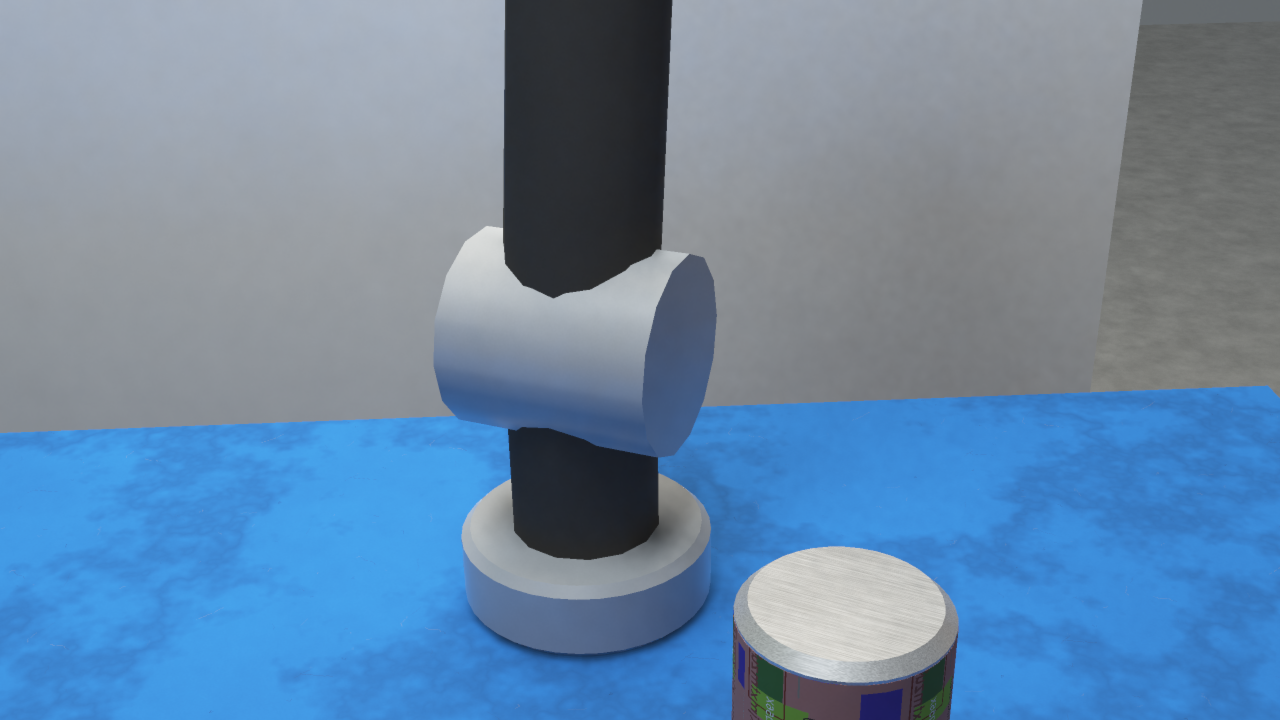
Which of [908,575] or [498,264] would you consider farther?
[498,264]

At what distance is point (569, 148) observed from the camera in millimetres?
541

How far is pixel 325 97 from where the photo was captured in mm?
1005

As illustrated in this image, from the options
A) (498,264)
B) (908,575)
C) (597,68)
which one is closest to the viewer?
(908,575)

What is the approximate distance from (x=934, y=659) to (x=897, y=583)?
0.033m

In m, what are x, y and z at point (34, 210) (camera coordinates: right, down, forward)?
(-0.429, -0.106, 1.030)

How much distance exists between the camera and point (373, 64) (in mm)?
997

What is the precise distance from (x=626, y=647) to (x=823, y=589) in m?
0.185

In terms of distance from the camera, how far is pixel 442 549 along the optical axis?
0.679 meters

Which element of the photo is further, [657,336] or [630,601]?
[630,601]

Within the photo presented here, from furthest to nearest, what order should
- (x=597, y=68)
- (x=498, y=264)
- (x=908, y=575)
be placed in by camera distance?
(x=498, y=264) > (x=597, y=68) > (x=908, y=575)

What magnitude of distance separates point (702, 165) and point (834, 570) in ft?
2.069

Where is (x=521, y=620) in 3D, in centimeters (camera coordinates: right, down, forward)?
(-4.9, 10.8, 60.0)

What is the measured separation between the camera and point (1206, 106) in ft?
13.677

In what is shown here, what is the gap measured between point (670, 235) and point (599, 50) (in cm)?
53.5

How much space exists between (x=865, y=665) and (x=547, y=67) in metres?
0.252

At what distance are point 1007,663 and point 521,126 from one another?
29.2 centimetres

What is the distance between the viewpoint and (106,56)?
3.232ft

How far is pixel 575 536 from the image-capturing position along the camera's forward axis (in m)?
0.602

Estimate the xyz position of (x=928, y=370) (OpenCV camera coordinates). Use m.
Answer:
(0.222, 0.008, 1.122)

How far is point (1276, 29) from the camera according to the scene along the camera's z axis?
16.366 ft

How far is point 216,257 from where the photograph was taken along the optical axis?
105.2 cm
